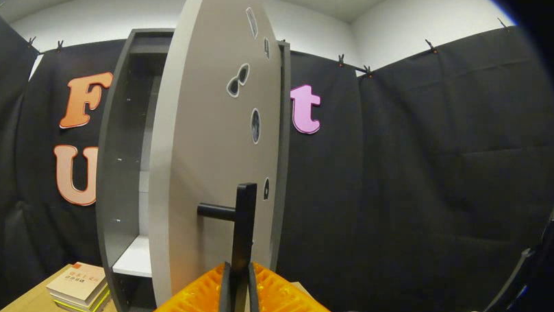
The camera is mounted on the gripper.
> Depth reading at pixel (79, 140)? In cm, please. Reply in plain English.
67.8 centimetres or so.
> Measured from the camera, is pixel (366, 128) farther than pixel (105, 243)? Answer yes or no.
yes
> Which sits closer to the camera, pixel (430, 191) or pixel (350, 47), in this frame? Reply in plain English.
Going with pixel (430, 191).
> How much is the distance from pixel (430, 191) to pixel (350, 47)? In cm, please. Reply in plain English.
It's about 165.0 centimetres.
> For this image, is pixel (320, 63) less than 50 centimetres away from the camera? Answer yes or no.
no
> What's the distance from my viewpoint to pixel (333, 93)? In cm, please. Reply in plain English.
Somewhere near 117.4 centimetres.
